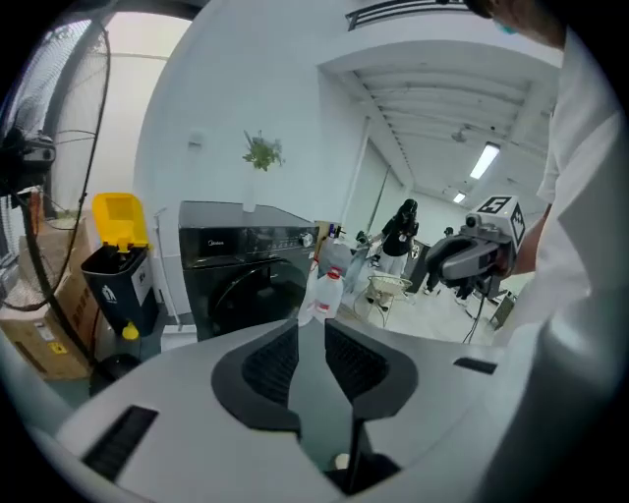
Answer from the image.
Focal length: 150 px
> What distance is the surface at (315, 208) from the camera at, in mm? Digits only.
1744
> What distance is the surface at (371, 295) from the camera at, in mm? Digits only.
2307
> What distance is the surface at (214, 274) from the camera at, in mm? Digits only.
433
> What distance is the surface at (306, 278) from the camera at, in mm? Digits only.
810
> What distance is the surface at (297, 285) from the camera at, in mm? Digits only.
718
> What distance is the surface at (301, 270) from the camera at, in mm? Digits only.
747
